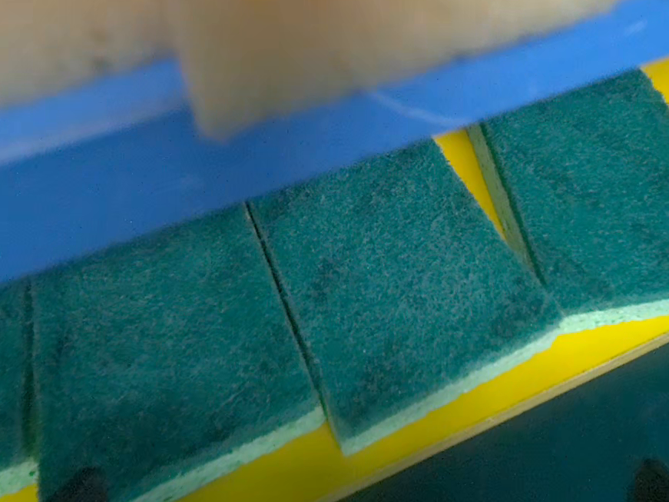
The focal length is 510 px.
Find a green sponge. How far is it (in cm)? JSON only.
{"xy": [420, 308], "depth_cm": 14.9}
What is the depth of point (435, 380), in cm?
13.6
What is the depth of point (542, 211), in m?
0.165
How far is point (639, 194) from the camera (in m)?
0.167
